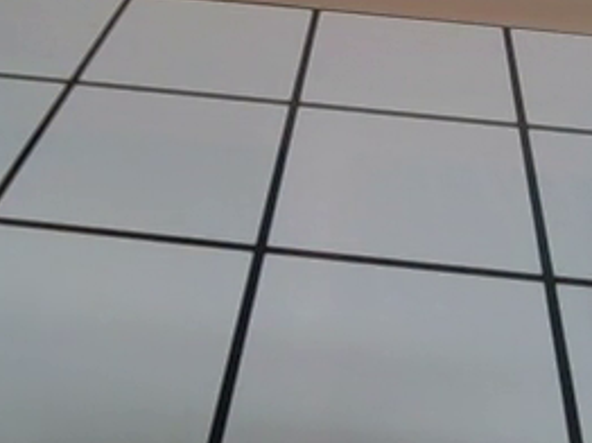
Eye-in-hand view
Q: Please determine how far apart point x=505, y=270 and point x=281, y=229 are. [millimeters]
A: 80 millimeters
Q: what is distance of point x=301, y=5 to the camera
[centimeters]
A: 48.9 centimeters
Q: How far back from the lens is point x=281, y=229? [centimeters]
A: 32.2 centimeters
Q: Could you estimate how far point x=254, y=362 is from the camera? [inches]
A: 10.7 inches
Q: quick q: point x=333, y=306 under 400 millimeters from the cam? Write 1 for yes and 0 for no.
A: 1
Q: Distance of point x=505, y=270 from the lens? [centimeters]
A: 30.8 centimeters
